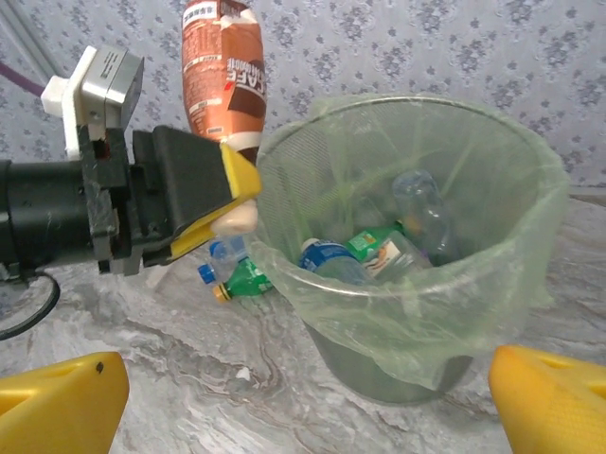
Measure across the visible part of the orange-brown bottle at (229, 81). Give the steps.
Physical span ≈ 5.7 cm
Opposite edges: (184, 81), (265, 81)
Span in pixels = 265 − 184 = 81 px
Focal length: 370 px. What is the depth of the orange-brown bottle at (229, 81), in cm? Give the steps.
Depth = focal length × physical span ÷ span in pixels = 370 × 5.7 ÷ 81 = 26.0 cm
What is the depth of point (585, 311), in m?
0.482
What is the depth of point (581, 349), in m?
0.451
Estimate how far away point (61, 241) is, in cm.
18.1
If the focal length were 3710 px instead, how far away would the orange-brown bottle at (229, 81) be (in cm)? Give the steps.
Depth = focal length × physical span ÷ span in pixels = 3710 × 5.7 ÷ 81 = 261.1 cm
